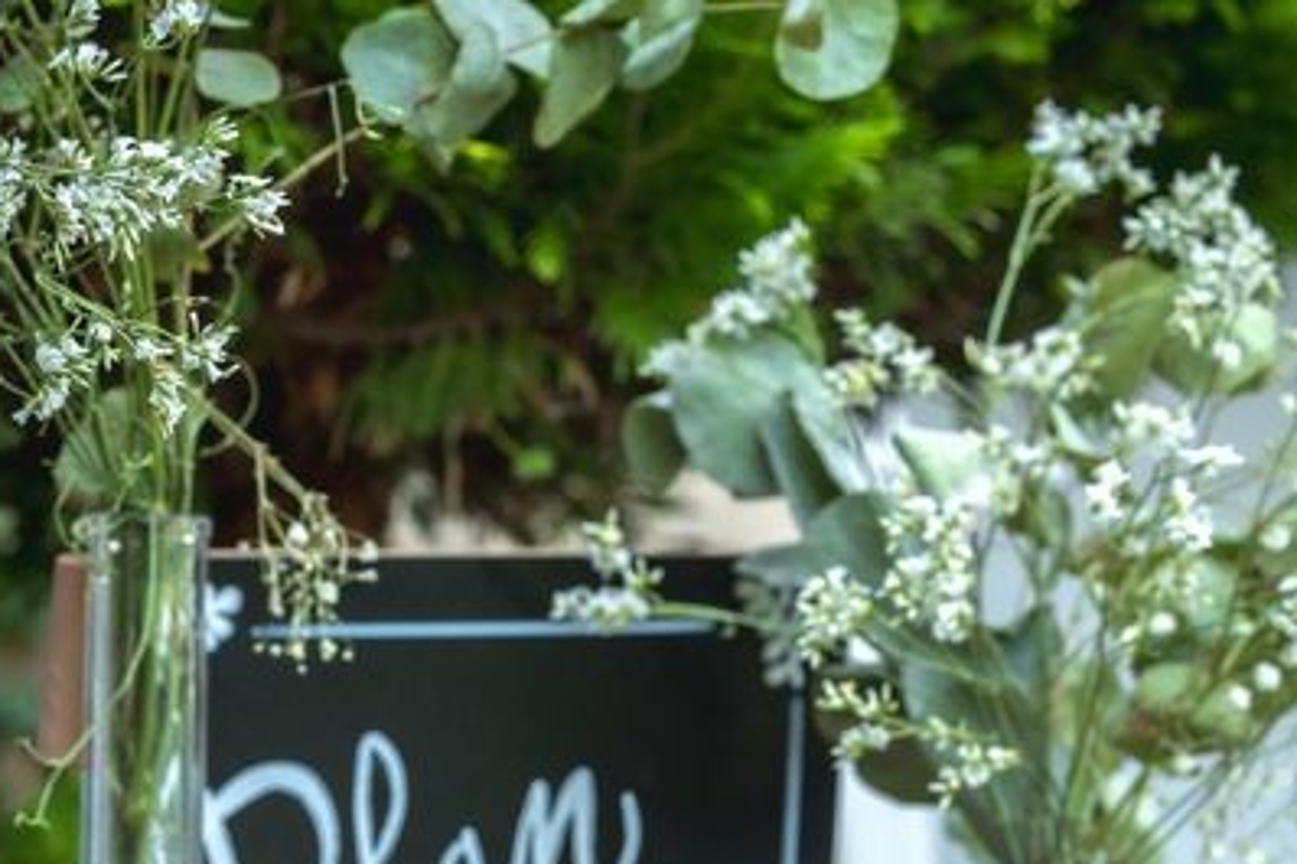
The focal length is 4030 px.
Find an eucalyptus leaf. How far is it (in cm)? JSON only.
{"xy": [734, 405], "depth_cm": 103.2}
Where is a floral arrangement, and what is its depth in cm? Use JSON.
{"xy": [1096, 536], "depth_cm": 104.7}
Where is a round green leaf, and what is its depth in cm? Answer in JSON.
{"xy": [835, 27], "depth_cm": 96.8}
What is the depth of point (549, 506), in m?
1.27
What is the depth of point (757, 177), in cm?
104.1
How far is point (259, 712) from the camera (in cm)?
99.4
